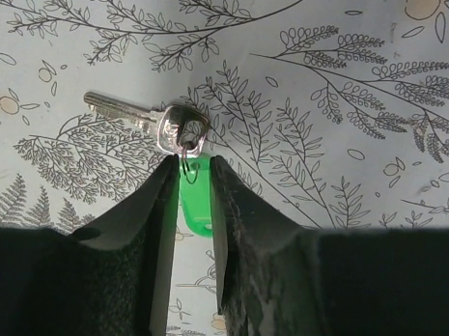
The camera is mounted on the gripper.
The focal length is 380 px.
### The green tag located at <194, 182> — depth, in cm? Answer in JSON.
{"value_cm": 16.9}

